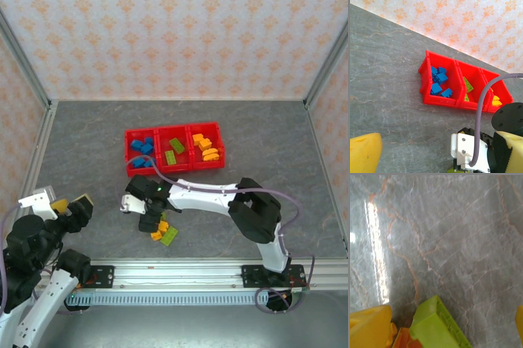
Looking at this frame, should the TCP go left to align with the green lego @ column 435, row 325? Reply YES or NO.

YES

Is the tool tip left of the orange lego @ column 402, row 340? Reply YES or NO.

NO

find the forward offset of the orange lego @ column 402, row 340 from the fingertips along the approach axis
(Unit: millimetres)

6 mm

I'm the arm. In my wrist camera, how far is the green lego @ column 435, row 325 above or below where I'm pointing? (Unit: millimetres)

down 8 mm

